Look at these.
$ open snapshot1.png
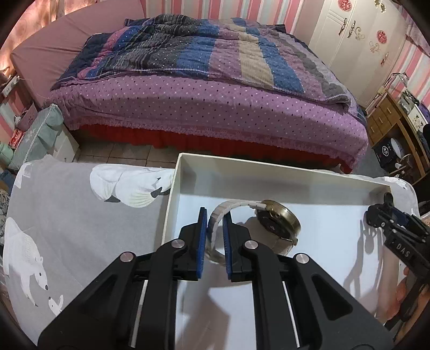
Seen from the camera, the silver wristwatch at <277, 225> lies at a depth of 0.13 metres.
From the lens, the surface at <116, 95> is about 0.64 metres away.
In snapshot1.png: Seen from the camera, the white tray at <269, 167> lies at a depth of 0.14 metres.
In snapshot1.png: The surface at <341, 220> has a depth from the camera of 0.16 metres.
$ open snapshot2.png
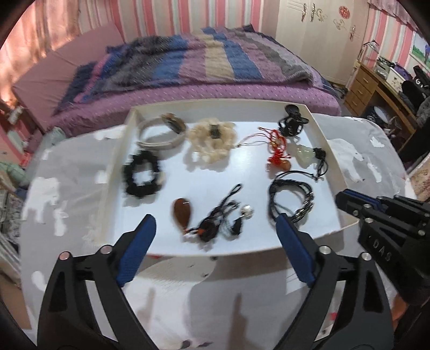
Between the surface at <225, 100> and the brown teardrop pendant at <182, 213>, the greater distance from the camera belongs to the surface at <225, 100>.
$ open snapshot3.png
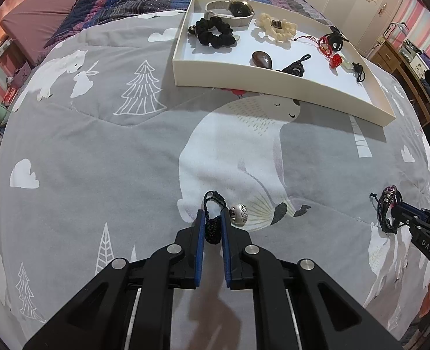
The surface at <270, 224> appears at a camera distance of 0.13 metres.
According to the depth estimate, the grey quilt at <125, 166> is 0.13 metres from the camera.
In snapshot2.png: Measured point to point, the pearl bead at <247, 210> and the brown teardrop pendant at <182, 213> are 0.08 metres apart.
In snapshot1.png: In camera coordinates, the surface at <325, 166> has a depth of 0.99 metres.
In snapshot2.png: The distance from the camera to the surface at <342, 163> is 0.24 metres.
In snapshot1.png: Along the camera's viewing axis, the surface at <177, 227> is 0.14 metres out.
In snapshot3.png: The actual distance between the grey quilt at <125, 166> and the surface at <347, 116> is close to 0.26 metres.
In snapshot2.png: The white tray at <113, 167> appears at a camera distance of 0.19 metres.
